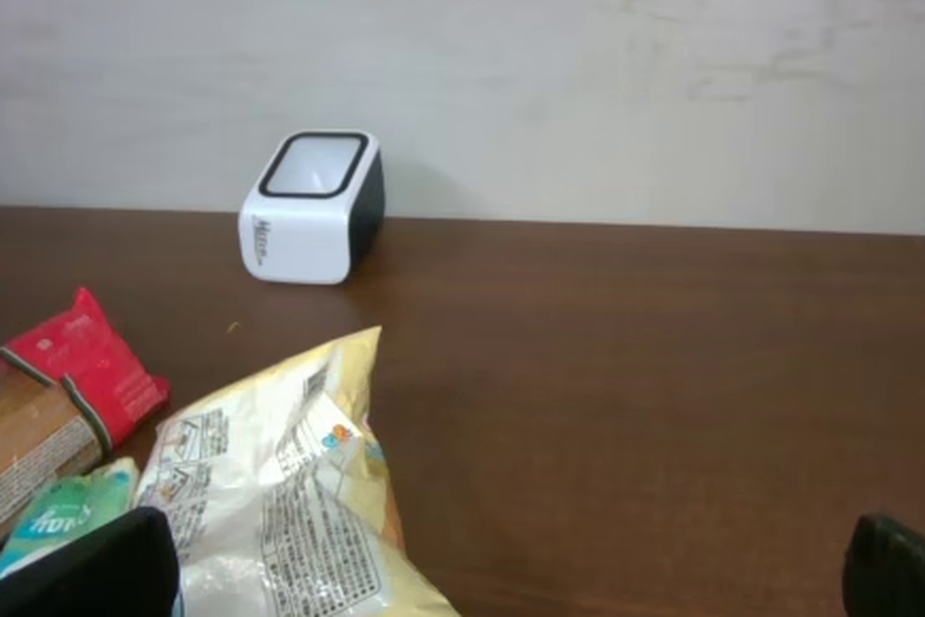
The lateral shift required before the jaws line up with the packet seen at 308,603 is 7 cm left.
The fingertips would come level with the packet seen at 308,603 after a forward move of 9 cm.
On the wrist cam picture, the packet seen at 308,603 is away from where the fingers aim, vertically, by 12 cm down.
